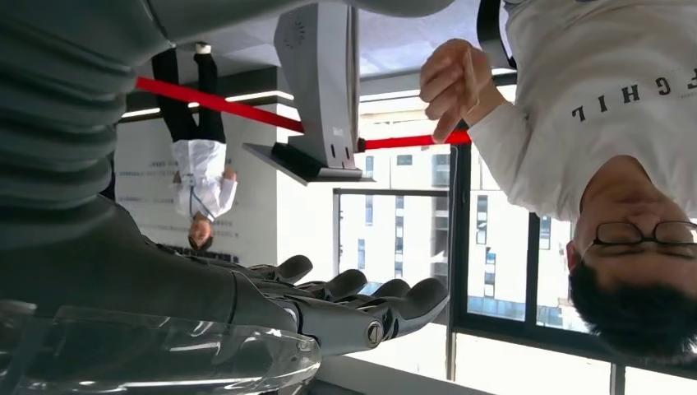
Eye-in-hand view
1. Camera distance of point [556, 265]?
291.7 cm
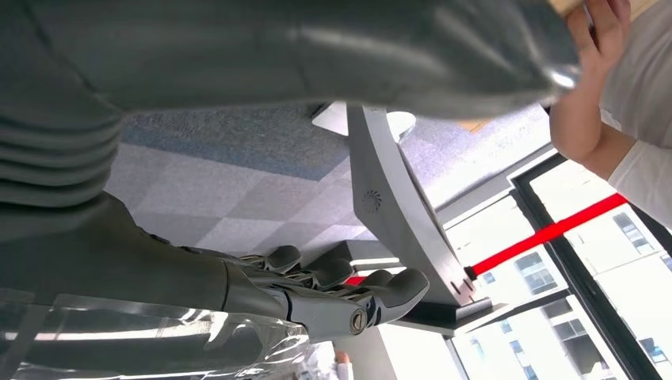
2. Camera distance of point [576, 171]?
298.3 cm
